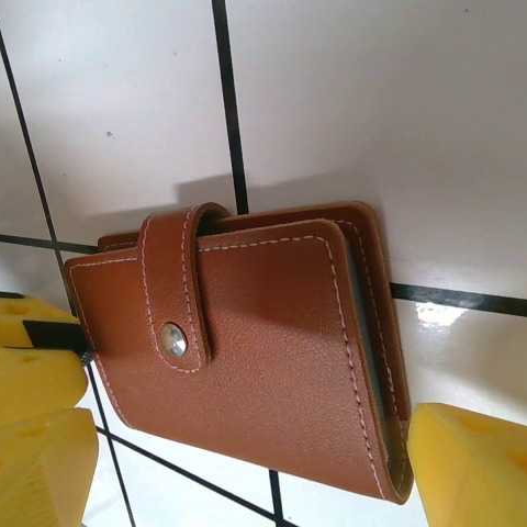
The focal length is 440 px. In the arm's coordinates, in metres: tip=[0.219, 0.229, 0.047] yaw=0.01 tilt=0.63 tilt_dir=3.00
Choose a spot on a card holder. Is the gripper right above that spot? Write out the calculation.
Card holder: at (244, 335)
Going straight down, the gripper lands at: (292, 386)
Offset right in the image: about -0.014 m
Offset up in the image: about 0.010 m
Image right, in the arm's axes = (cos(yaw), sin(yaw)) = (cos(0.01), sin(0.01)) = (1.000, 0.010)
Image up, in the arm's axes = (-sin(yaw), cos(yaw)) = (-0.010, 1.000)
Move = offset right * image right + offset up * image up = -0.014 * (1.000, 0.010) + 0.010 * (-0.010, 1.000) = (-0.014, 0.010) m
Goal = tip + move = (0.219, 0.229) + (-0.014, 0.010) = (0.205, 0.239) m
Distance to move = sqrt((-0.014)^2 + 0.010^2) = 0.017 m
Lined up (within 0.02 m)? 0.017 < 0.02, so yes
